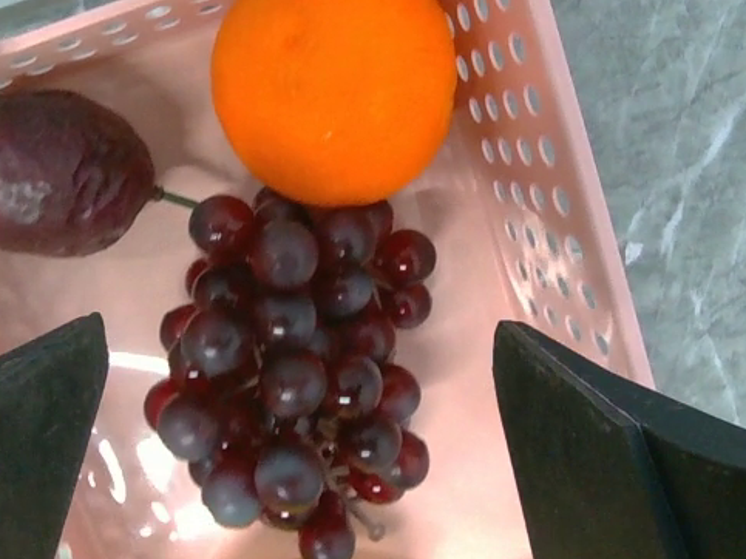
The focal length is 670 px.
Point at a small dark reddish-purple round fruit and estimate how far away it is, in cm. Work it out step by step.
Pixel: (47, 173)
Edges: (50, 90), (50, 257)
Span in the image = 257 − 90 = 167 px
Actual span ≈ 5.2 cm
Depth = focal length × actual span / span in the image = 670 × 5.2 / 167 = 20.9 cm
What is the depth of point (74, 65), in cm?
22.6
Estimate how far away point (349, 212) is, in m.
0.208
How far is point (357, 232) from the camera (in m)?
0.207
